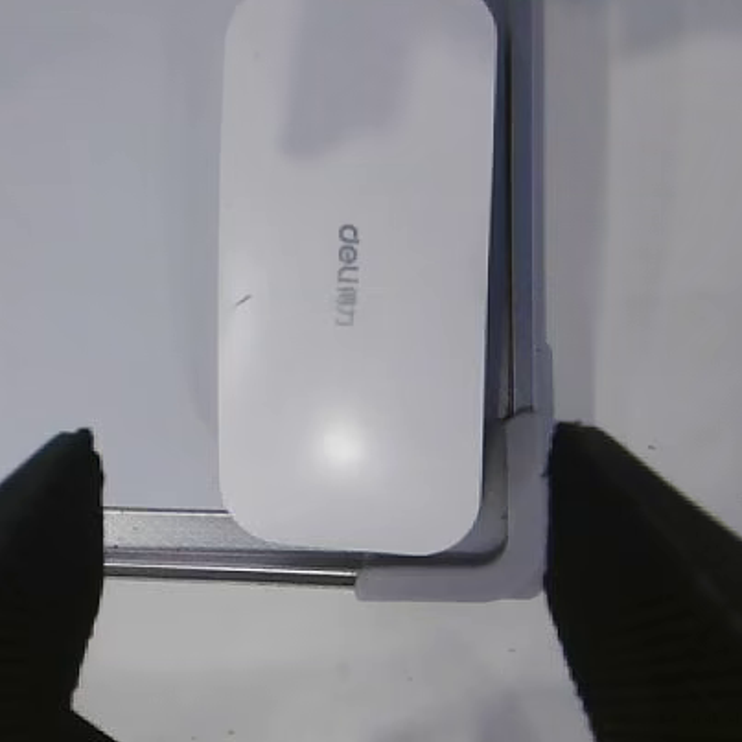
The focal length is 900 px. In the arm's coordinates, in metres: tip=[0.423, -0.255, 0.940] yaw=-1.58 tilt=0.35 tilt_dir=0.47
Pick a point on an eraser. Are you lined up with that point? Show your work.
Eraser: at (356, 267)
Where the gripper would land: (374, 366)
Offset right in the picture ~ -0.004 m
Offset up in the picture ~ 0.022 m
Picture right, in the arm's axes = (cos(yaw), sin(yaw)) = (cos(-1.58), sin(-1.58)) = (-0.009, -1.000)
Picture up, in the arm's axes = (-sin(yaw), cos(yaw)) = (1.000, -0.009)
Move = offset right * picture right + offset up * picture up = -0.004 * (-0.009, -1.000) + 0.022 * (1.000, -0.009) = (0.022, 0.004) m
Goal = tip + move = (0.423, -0.255) + (0.022, 0.004) = (0.445, -0.251) m
Distance to move = sqrt(0.022**2 + 0.004**2) = 0.022 m
Lined up (within 0.02 m)? 0.022 >= 0.02, so no
